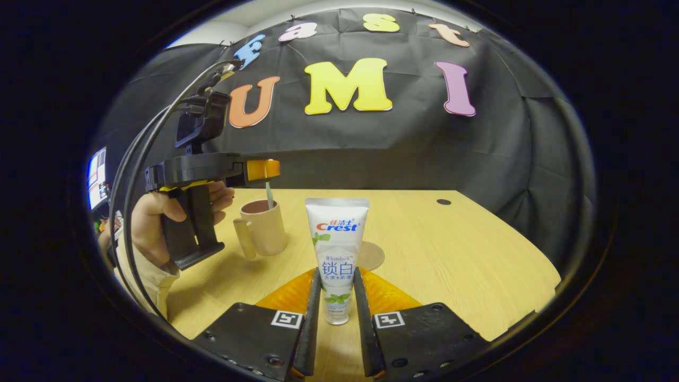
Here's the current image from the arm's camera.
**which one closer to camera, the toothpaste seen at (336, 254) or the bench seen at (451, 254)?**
toothpaste

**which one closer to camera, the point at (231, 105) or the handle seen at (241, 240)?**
handle seen at (241, 240)

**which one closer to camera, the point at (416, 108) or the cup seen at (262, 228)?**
cup seen at (262, 228)

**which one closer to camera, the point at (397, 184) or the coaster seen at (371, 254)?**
coaster seen at (371, 254)

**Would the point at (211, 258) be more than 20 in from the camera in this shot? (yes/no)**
no

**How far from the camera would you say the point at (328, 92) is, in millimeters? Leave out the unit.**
600

